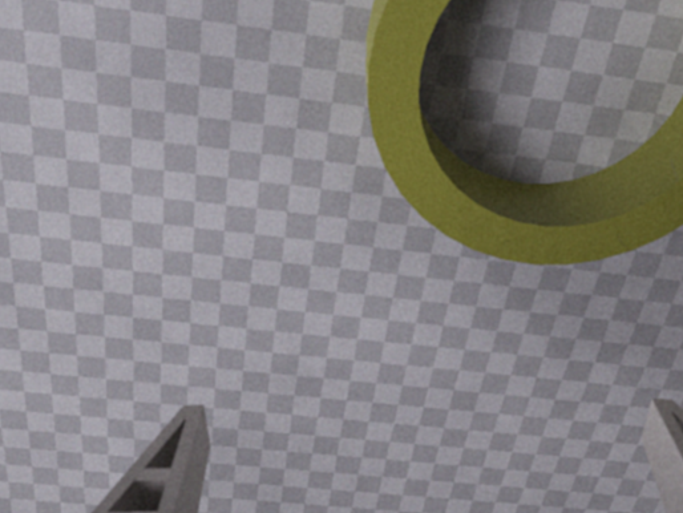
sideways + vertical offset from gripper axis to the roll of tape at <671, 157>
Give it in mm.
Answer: 69 mm to the right, then 9 mm up
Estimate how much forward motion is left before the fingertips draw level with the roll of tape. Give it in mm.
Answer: 80 mm
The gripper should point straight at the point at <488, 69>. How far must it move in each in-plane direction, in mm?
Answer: 22 mm to the right, then 28 mm up
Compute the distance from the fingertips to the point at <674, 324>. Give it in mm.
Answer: 140 mm
